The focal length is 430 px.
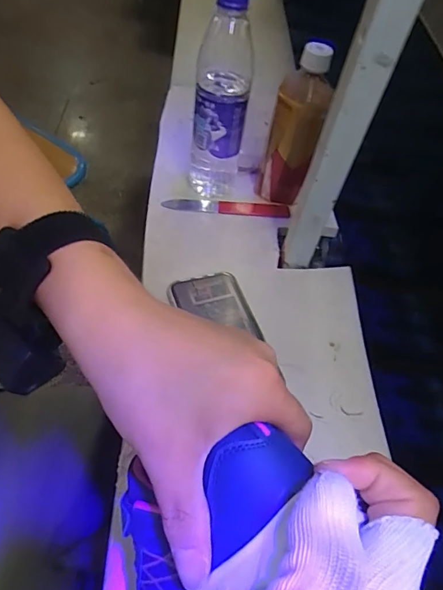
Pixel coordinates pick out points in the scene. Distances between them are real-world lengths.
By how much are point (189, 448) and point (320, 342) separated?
30.9cm

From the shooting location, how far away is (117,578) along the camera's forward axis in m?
0.320

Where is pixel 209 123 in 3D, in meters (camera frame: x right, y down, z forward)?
(-0.014, -0.194, 0.525)

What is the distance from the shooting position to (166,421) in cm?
20.1

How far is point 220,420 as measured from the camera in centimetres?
19.9

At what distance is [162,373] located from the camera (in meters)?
0.204

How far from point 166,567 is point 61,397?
0.420m

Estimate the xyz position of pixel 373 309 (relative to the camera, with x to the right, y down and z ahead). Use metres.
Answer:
(0.219, 0.026, 0.627)

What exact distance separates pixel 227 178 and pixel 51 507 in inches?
19.01

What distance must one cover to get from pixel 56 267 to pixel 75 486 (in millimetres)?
417

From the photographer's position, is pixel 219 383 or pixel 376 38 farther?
pixel 376 38

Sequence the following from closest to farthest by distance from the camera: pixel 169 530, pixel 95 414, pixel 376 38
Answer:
1. pixel 169 530
2. pixel 376 38
3. pixel 95 414

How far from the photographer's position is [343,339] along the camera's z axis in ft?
1.571

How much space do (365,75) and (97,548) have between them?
55.6 centimetres

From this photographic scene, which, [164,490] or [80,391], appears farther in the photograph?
[80,391]

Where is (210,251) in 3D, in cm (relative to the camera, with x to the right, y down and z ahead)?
(-1.4, -5.0, 55.1)

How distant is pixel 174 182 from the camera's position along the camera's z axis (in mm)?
614

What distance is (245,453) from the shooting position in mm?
196

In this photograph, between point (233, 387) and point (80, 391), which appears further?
point (80, 391)

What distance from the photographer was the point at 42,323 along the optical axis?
240mm

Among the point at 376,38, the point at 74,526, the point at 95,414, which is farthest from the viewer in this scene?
the point at 95,414

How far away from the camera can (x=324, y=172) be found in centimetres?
43.7

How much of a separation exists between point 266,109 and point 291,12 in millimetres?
680
